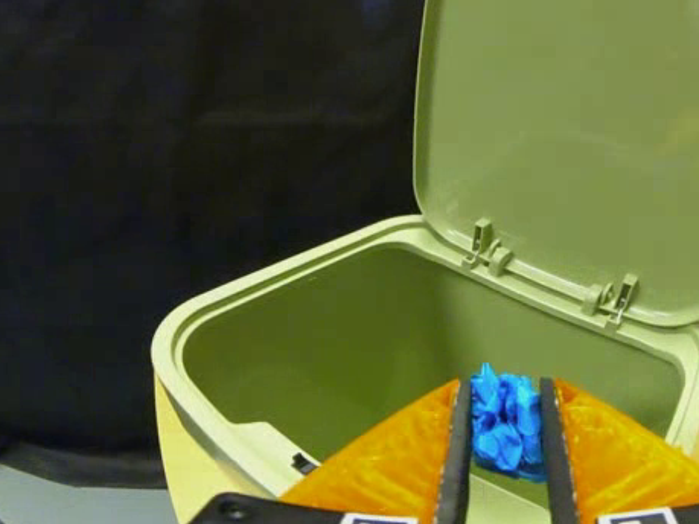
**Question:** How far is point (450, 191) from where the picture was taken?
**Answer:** 24.8 centimetres

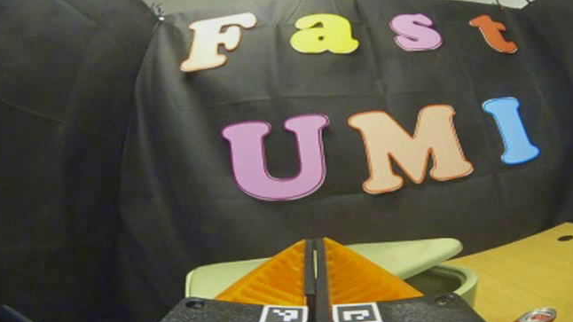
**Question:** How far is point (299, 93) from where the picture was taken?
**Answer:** 89.0 centimetres

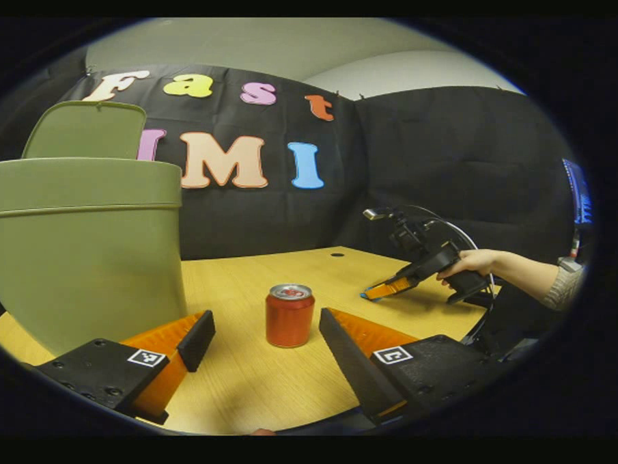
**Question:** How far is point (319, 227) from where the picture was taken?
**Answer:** 103.2 centimetres

